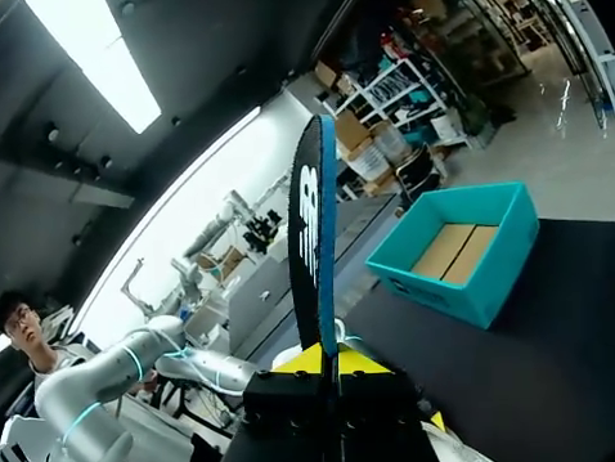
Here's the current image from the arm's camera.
In this picture, how far from the camera is the surface at (350, 45), in centimeters? Say it as you would aloud. two hundred seventy-eight centimetres
Which lies at the greater depth: the surface at (475, 404) or the surface at (178, 194)? the surface at (178, 194)
Camera-to-surface at (377, 144) range, in centimeters? Say it as you would aloud. two hundred seventy-four centimetres
Is the surface at (215, 274) nearer to the point the photo was taken from than the surface at (511, 144)? no
